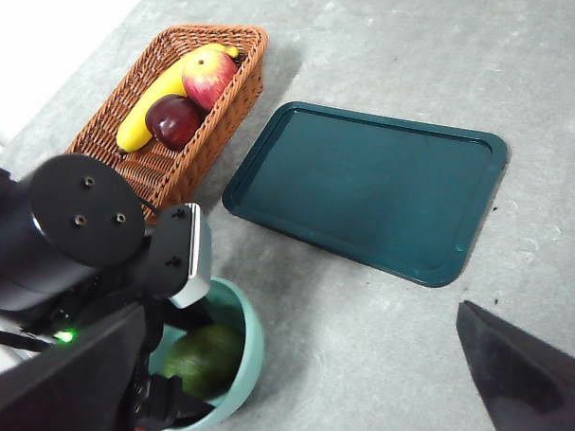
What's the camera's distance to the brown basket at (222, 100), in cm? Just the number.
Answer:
48.2
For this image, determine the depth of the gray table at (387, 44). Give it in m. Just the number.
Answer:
0.524
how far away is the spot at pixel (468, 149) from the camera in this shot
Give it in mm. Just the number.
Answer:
404
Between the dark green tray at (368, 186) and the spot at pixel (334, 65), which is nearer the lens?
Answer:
dark green tray at (368, 186)
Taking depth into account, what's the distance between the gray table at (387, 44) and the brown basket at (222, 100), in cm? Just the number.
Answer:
21.8
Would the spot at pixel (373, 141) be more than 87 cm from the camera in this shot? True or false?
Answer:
False.
